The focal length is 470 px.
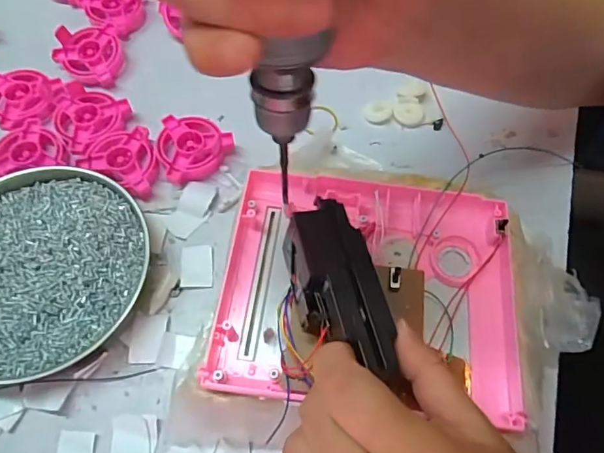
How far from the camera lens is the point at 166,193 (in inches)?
13.36

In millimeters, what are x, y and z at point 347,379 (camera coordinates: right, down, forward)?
(17, 57, 179)

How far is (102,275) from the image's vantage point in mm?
300

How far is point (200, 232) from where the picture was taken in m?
0.326

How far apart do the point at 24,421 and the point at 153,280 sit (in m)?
0.103

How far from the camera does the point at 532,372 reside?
25.2 cm

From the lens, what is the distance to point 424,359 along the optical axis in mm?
216

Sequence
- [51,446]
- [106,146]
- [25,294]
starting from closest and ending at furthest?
1. [51,446]
2. [25,294]
3. [106,146]

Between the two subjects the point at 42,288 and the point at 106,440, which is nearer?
the point at 106,440

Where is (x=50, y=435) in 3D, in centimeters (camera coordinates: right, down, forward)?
(-13.9, 11.6, 26.7)

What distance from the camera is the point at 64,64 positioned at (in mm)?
378

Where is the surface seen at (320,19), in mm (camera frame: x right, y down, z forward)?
(5, -58, 131)

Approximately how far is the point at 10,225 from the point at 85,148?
7.2 centimetres

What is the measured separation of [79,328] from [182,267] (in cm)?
6.9

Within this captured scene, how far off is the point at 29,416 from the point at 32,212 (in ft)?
0.413

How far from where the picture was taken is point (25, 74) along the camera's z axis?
0.368 meters

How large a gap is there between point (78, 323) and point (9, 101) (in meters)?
0.187

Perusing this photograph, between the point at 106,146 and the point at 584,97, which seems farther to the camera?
the point at 106,146

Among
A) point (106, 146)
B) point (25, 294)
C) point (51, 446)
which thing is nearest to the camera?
point (51, 446)

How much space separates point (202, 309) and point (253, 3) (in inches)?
8.55

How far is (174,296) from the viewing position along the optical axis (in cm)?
30.6

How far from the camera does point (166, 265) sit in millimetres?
314

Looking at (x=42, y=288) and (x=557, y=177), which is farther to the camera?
(x=557, y=177)
